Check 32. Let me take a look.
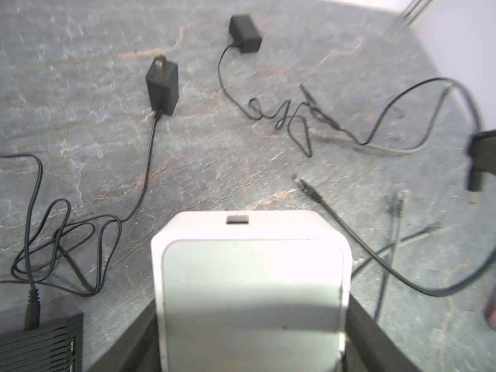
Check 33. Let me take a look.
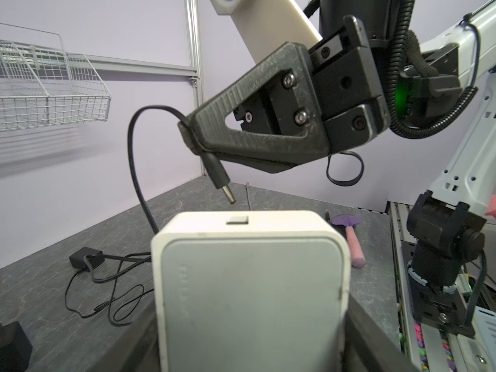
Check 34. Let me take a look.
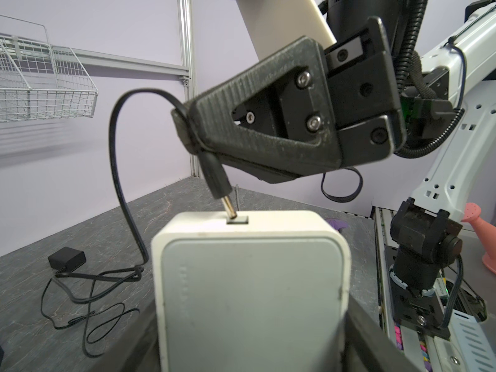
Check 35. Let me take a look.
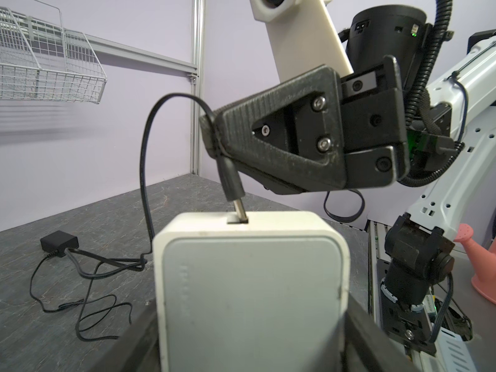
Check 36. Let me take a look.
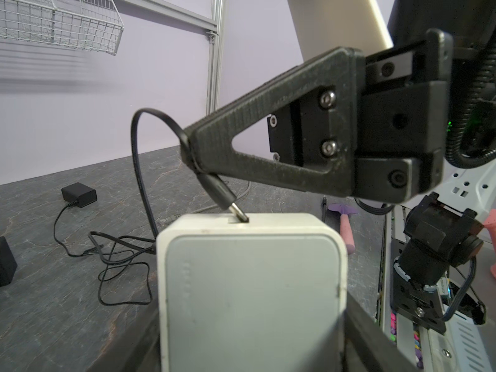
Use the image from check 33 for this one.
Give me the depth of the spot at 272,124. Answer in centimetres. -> 13.7
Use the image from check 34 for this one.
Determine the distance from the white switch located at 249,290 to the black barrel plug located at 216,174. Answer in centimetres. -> 4.0
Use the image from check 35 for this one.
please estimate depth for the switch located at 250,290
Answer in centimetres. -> 7.2
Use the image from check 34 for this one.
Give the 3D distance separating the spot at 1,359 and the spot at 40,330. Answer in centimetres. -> 4.0
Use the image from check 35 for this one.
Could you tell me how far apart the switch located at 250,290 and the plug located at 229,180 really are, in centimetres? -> 3.9
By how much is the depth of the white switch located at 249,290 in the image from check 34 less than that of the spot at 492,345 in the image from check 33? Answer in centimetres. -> 21.2
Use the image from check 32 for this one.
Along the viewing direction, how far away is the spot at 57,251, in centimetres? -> 19.4
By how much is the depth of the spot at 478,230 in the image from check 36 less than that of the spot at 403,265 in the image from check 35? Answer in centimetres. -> 6.2
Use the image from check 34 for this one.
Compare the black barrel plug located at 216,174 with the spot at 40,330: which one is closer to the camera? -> black barrel plug located at 216,174
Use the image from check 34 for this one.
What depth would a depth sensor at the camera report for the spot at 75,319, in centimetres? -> 32.1
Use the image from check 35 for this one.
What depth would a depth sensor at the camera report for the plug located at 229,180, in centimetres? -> 8.6
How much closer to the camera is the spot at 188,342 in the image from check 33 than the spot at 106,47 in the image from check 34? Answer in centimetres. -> 49.1
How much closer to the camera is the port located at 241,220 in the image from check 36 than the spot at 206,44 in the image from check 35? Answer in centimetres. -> 72.6
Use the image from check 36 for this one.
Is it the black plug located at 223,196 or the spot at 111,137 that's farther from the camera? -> spot at 111,137
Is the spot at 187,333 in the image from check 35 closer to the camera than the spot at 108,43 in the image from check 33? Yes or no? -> yes
